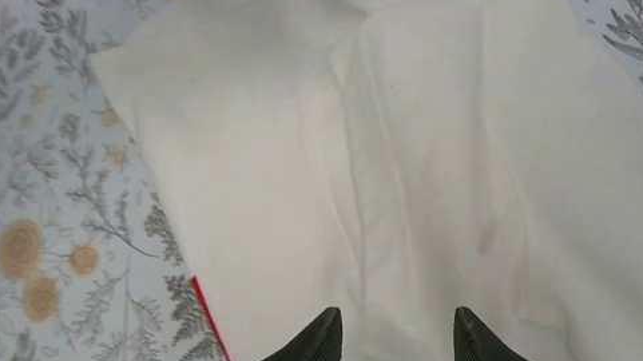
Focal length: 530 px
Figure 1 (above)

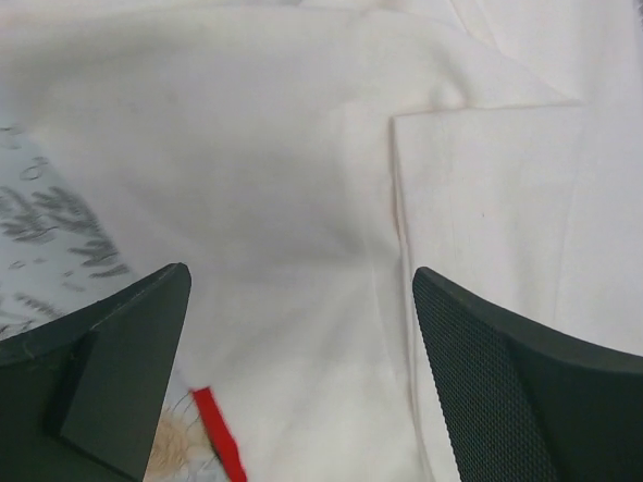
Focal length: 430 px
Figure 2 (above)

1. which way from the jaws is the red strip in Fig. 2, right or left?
Left
